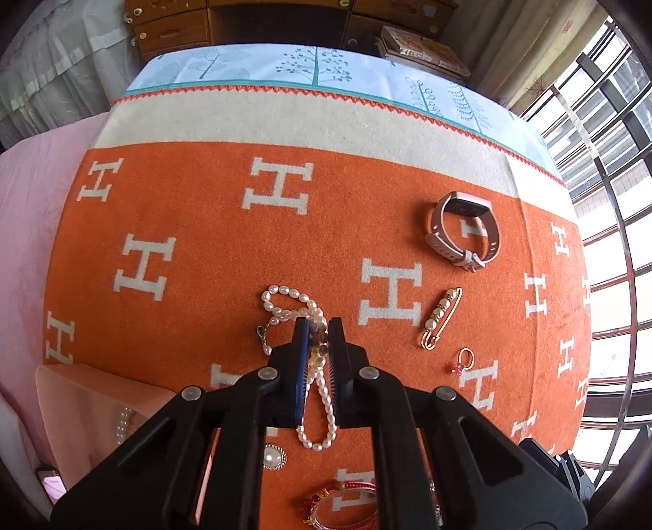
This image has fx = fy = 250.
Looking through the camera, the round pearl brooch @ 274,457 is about 12.0 centimeters away.
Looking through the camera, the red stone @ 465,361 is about 15.6 centimeters away.
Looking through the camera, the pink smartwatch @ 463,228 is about 18.7 centimeters away.
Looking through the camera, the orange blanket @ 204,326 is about 14.1 centimeters away.
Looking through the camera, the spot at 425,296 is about 16.6 centimeters away.
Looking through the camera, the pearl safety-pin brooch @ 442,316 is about 16.0 centimeters away.
